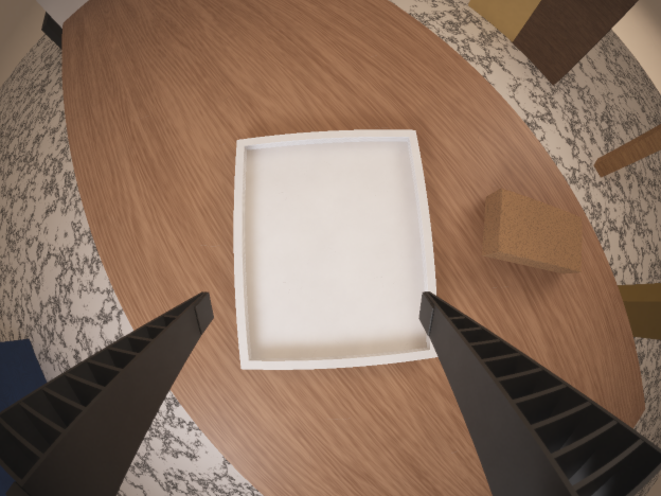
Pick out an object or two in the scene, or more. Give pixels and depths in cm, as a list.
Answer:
- tray [331,249]: 24.5 cm

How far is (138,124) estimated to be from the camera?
269 millimetres

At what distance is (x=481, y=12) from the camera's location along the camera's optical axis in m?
1.22

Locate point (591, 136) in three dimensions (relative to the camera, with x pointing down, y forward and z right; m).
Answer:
(-0.714, 1.135, 1.670)

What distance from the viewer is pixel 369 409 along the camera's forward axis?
23.0 cm

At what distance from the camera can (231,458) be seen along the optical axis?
0.22 meters

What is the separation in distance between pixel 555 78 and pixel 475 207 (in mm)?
1835

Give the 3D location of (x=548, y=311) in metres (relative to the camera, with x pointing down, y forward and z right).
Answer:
(0.069, 0.239, 0.240)

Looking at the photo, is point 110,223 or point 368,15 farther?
point 368,15

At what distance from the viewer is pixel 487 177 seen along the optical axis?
25.7cm

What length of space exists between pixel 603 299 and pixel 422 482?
1.046 ft

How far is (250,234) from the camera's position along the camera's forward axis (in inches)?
9.74

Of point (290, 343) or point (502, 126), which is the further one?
point (502, 126)

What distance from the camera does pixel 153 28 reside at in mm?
295

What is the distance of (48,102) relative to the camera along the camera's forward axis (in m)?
1.21

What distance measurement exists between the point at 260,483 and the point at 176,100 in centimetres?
44.8

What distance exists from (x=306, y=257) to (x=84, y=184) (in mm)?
314

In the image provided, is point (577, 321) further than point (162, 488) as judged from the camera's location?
No
